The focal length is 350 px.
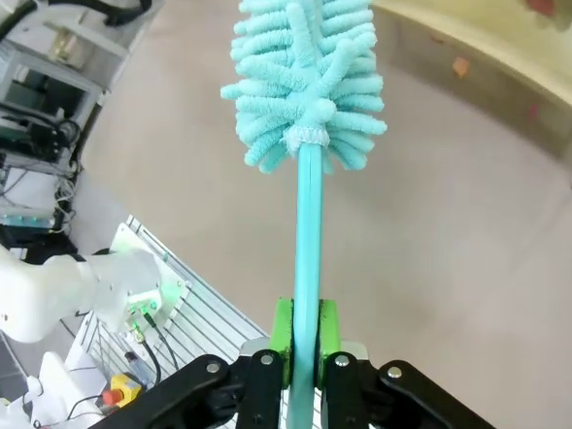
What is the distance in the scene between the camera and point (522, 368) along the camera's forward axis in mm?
333

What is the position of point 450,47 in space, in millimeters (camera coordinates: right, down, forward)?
(216, -219, 395)

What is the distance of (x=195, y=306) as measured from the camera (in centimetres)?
76.4

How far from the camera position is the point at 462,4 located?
0.280 meters

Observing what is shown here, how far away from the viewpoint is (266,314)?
50.9 centimetres

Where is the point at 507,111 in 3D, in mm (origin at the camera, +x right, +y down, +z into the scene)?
(269, -125, 360)

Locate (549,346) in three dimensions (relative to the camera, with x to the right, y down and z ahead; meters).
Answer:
(0.316, 0.155, 0.320)

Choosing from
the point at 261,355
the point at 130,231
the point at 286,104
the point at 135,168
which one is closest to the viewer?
the point at 261,355

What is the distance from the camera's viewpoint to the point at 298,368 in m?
0.129

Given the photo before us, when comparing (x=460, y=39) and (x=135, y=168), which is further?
(x=135, y=168)

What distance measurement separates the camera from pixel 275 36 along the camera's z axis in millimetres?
144

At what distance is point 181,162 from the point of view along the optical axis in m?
0.598

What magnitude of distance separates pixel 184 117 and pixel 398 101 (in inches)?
14.64

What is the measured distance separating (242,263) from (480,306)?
0.340m

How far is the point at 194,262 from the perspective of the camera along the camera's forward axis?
1.887 feet

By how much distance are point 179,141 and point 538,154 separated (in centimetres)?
55.7

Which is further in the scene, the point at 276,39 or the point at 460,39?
the point at 460,39

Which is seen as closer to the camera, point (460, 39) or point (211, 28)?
point (460, 39)

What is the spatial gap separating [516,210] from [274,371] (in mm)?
374

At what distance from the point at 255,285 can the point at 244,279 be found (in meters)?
0.023

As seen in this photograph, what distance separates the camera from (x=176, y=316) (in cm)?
79.0

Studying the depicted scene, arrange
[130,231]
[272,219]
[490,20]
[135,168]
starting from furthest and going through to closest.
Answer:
[130,231] → [135,168] → [272,219] → [490,20]

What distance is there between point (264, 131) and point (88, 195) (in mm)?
2056
